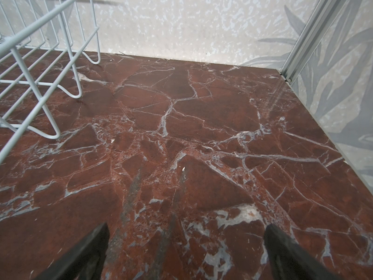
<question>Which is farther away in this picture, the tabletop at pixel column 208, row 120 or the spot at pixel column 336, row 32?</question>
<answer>spot at pixel column 336, row 32</answer>
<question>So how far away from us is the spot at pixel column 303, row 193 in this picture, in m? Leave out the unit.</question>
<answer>0.198</answer>
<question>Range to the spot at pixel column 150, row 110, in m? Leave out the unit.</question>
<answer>0.259</answer>
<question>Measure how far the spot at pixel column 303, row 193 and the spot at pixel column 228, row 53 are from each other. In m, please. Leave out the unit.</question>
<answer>0.356</answer>
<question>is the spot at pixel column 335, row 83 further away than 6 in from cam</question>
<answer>Yes</answer>
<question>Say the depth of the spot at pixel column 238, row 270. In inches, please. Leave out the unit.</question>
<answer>5.6</answer>
